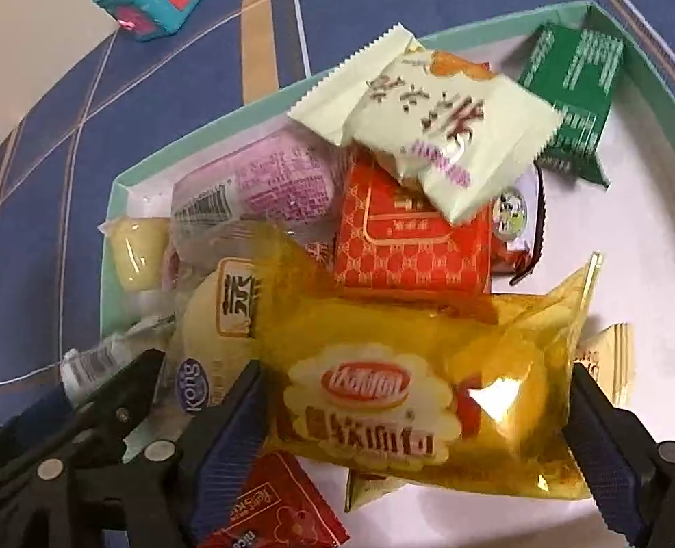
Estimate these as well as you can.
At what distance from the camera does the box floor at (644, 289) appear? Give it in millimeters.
132 millimeters
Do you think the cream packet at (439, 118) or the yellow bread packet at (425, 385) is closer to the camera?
the yellow bread packet
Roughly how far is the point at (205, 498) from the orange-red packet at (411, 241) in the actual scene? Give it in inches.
3.3 inches
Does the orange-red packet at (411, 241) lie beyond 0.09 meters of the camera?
yep
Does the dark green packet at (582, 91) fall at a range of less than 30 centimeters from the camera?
yep
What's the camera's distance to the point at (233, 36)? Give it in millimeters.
271 millimeters
